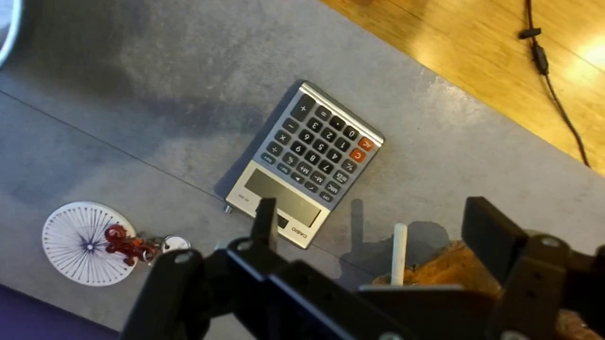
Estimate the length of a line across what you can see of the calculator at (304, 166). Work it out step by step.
Real span: about 10.0 cm
Edge pixels: (264, 140), (344, 193)
Apparent span = sqrt((344 - 264)^2 + (193 - 140)^2) = 96 px
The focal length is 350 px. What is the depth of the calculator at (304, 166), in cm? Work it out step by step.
Depth = focal length * real span / apparent span = 350 * 10.0 / 96 = 36.5 cm
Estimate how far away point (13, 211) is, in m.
0.383
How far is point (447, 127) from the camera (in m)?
0.355
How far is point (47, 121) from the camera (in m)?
0.352
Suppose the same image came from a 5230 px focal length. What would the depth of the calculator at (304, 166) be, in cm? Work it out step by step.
Depth = focal length * real span / apparent span = 5230 * 10.0 / 96 = 544.8 cm
